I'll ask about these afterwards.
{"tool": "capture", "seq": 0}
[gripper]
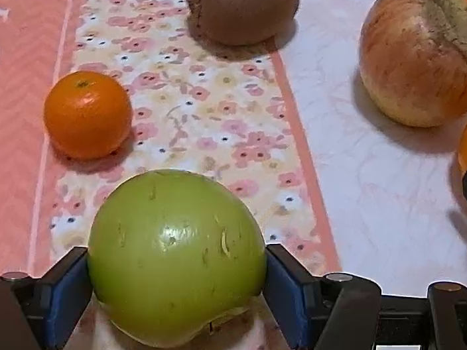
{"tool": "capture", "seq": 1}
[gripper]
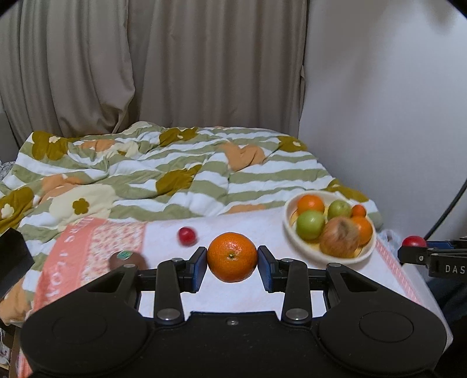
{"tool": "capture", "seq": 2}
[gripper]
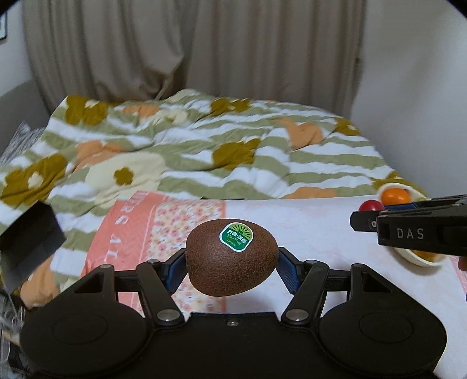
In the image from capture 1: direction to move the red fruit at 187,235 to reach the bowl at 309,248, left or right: right
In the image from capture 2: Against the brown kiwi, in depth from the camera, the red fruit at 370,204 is farther.
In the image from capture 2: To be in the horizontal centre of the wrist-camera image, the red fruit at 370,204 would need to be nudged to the left.
